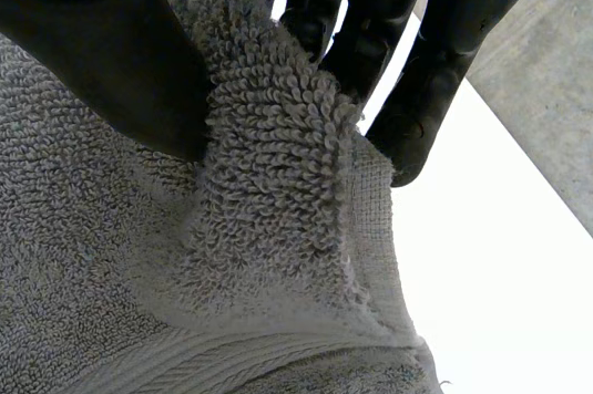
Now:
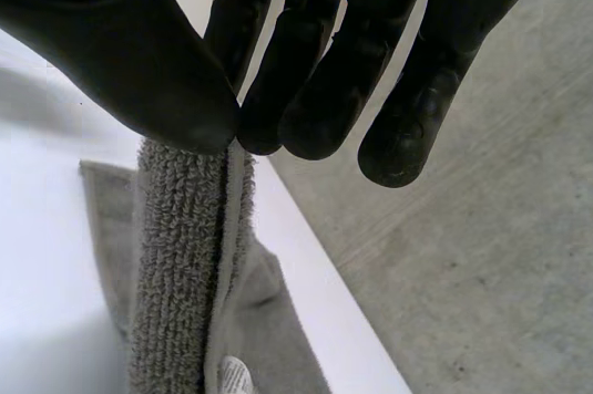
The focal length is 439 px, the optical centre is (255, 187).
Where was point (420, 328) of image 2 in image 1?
[568, 124]
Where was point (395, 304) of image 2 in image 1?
[537, 104]
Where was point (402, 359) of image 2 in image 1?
[545, 159]
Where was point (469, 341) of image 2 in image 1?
out of view
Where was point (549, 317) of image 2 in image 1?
out of view
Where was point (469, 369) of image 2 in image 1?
out of view
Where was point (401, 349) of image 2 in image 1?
[544, 149]
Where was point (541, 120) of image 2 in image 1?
out of view
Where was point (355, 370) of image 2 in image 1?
[495, 165]
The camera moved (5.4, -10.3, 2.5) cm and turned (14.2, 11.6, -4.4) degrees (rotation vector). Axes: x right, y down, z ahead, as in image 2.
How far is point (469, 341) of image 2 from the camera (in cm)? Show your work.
Match in image 1: out of view, so can't triangulate
Depth by eye ≈ 56.6 cm
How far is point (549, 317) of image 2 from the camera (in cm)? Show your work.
Match in image 1: out of view, so can't triangulate
Depth by eye ≈ 51.5 cm
